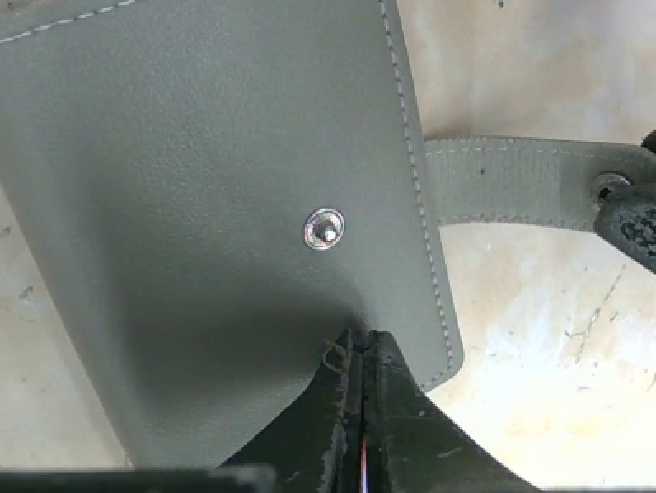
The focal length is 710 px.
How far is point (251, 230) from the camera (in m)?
0.129
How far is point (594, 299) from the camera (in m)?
0.208
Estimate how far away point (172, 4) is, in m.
0.111
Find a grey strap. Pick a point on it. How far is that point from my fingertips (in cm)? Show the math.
Where the fingertips would meet: at (364, 350), depth ≈ 14.9 cm
Grey strap: at (503, 180), depth ≈ 15.6 cm
Forward = object depth - fingertip depth = 15.6 - 14.9 = 0.7 cm
Right of the fingertips ≈ 3.0 cm
Down from the fingertips ≈ -3.6 cm
Straight-line distance = √(forward² + right² + down²) = √(0.7² + 3.0² + (-3.6)²) = 4.7 cm
